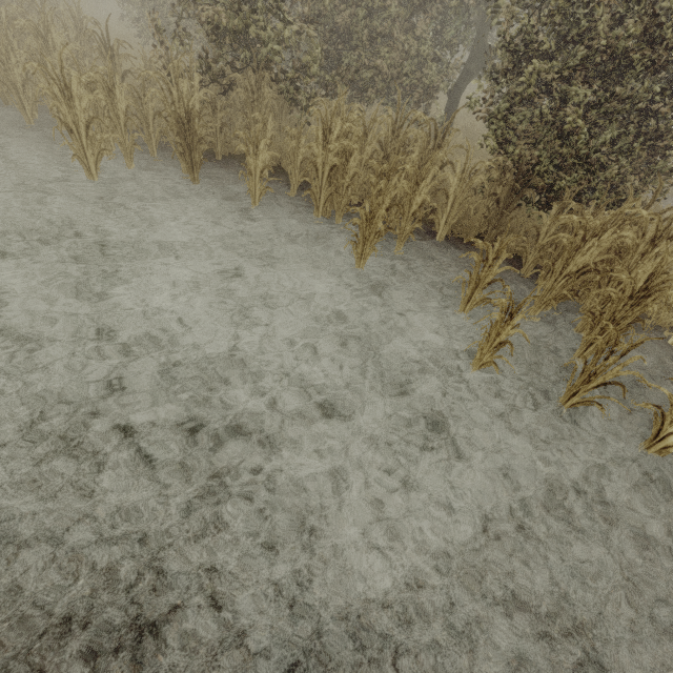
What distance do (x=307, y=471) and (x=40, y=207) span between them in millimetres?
5897

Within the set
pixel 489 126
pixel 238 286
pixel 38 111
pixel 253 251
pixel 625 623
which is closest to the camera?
pixel 625 623

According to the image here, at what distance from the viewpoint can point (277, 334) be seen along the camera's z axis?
4.11 metres

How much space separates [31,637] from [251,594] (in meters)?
1.27

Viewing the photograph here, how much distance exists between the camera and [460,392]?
3.90 meters

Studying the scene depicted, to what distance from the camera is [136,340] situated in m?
3.72

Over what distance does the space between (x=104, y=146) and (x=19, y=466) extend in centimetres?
681

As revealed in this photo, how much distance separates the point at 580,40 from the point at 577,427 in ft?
17.6

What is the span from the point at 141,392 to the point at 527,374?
4.44 meters

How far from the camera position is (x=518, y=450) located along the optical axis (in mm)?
3457

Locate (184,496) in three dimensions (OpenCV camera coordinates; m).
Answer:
(-1.21, 1.28, 2.68)

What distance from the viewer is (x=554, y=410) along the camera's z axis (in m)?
3.92

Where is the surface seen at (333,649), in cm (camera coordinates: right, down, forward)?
(-2, 202, 217)

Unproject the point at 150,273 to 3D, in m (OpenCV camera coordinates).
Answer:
(-2.51, -0.85, 4.56)

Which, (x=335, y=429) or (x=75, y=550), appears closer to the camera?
(x=75, y=550)

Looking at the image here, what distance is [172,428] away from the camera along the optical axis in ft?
10.1

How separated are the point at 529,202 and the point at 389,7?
6.16m

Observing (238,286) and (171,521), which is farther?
(238,286)

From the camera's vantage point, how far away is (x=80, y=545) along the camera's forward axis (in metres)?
2.36

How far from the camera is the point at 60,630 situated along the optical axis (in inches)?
80.4

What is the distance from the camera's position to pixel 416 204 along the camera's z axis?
5.31 m

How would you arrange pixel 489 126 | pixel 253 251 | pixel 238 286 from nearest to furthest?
1. pixel 238 286
2. pixel 253 251
3. pixel 489 126

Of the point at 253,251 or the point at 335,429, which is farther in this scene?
the point at 253,251
